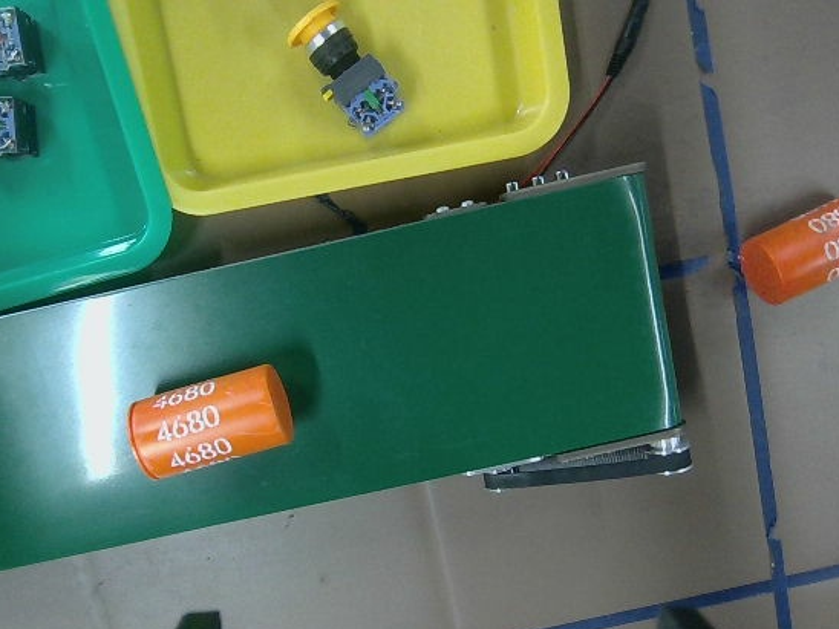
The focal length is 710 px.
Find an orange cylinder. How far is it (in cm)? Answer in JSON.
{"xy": [221, 420], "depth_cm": 38.8}
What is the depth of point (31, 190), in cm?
45.6
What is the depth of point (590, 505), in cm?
50.2
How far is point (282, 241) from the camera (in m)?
0.467
